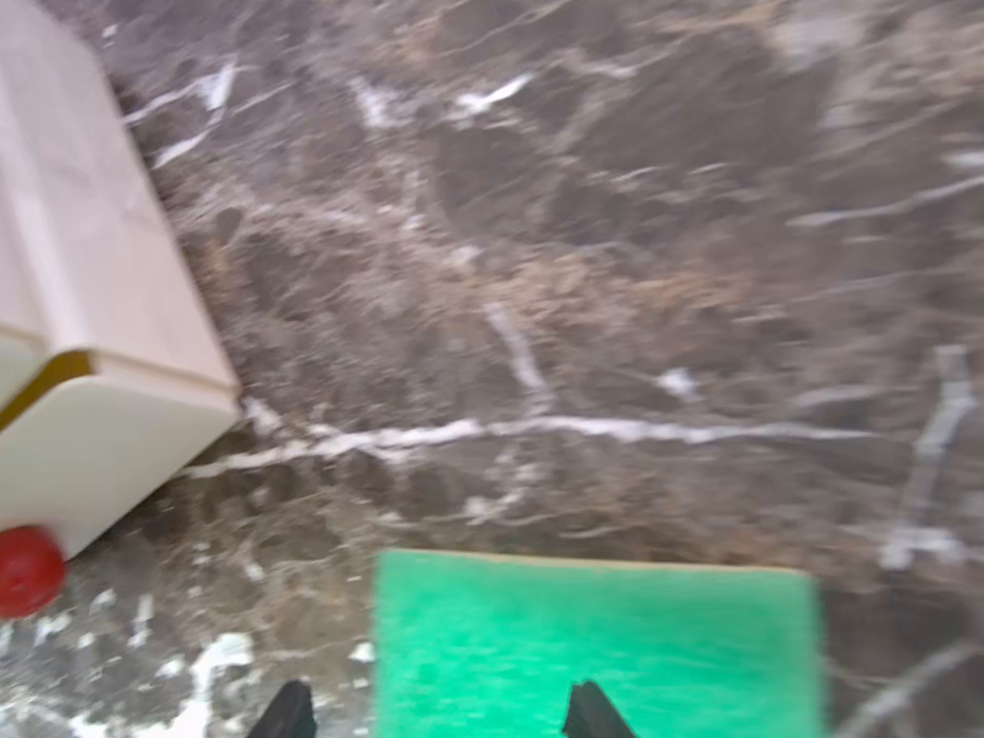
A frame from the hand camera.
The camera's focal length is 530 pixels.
Operator: If a perception system reported the green sponge's side relative to the gripper in the camera view with left and right swapped by a bug, which side would it report, right or left?
Robot: left
Operator: If every pixel's x is replaced by the image width minus x, which side of the red knob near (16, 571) does the green sponge land on, right or left?
Robot: left
Operator: From the camera's view, to which side is the gripper displaced from the red knob, right or left?
Robot: right
